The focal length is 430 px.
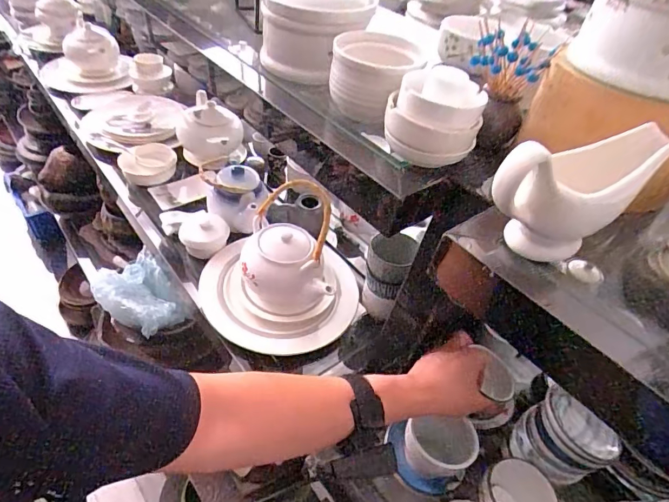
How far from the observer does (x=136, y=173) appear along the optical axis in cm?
88.0

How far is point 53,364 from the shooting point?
235 millimetres

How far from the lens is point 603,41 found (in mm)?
360

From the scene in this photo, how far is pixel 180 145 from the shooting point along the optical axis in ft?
3.14

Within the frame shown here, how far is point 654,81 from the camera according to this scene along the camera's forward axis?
1.157ft

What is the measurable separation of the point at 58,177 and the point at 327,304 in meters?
1.00

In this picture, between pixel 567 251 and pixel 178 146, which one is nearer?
pixel 567 251

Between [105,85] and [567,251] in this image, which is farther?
[105,85]

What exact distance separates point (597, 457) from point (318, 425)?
30.3 cm

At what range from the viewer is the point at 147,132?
102.7 cm

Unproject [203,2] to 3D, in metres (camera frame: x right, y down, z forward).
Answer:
(-0.224, -0.422, 0.713)

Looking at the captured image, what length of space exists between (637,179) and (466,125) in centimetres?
13.1

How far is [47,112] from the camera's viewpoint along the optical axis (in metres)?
1.38

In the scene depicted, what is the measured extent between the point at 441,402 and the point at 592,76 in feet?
1.11

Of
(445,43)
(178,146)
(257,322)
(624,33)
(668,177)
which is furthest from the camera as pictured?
(178,146)

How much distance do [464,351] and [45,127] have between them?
1.53 metres

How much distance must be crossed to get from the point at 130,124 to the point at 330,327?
2.514 ft

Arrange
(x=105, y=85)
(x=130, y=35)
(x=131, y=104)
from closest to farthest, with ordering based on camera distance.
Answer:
(x=131, y=104) → (x=105, y=85) → (x=130, y=35)

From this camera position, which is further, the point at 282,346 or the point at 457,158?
the point at 282,346

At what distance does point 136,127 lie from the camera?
104.1cm

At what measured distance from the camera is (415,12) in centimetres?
176.5

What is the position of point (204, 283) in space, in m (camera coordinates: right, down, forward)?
(-0.229, 0.057, 0.734)

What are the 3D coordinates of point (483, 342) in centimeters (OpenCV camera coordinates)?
(20.2, 12.5, 61.6)
